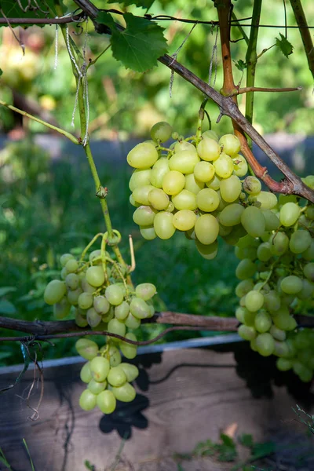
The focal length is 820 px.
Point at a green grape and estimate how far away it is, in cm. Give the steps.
Location: (142, 155)
Edges: (128, 162), (155, 149)
Apparent size = √((155 - 128)² + (162 - 149)²) = 30 px
True size ≈ 3.1 cm
Distance = focal length × true size / apparent size = 820 × 3.1 / 30 = 84.7 cm
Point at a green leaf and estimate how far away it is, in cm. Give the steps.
Location: (138, 43)
Edges: (123, 15), (155, 65)
Apparent size = √((155 - 123)² + (65 - 15)²) = 59 px
True size ≈ 5.7 cm
Distance = focal length × true size / apparent size = 820 × 5.7 / 59 = 79.2 cm
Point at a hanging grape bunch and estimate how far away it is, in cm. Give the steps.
Location: (104, 313)
Edges: (93, 239), (113, 410)
Apparent size = √((113 - 93)² + (410 - 239)²) = 172 px
True size ≈ 19.7 cm
Distance = focal length × true size / apparent size = 820 × 19.7 / 172 = 93.9 cm
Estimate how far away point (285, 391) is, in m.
1.160
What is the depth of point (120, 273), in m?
0.933
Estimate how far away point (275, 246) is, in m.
0.929
